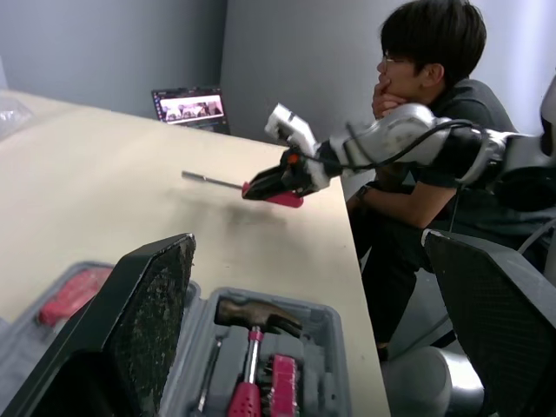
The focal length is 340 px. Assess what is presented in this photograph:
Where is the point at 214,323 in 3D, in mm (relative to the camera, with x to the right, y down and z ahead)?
(-55, 91, 276)

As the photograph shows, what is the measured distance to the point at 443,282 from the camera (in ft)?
0.307

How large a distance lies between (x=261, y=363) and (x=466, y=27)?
838mm

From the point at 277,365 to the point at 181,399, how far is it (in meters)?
0.070

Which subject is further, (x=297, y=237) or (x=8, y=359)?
(x=297, y=237)

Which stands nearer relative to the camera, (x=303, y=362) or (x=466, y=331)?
(x=466, y=331)

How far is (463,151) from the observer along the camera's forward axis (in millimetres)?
362

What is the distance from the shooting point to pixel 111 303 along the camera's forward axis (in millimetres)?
61

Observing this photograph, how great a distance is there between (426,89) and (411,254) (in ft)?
1.377

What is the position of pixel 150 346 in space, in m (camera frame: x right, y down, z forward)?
(-0.026, 0.027, 0.068)

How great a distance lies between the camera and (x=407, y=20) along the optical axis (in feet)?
2.545

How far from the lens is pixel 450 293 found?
3.51 inches

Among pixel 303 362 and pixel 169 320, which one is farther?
pixel 303 362

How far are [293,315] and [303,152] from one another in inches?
7.59

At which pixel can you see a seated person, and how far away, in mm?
(475, 106), 757 mm

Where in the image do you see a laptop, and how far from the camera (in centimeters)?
(190, 109), 104.0 centimeters

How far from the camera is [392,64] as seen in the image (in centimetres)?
84.4

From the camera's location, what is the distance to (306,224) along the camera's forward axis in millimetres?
472

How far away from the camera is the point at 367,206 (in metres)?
1.056
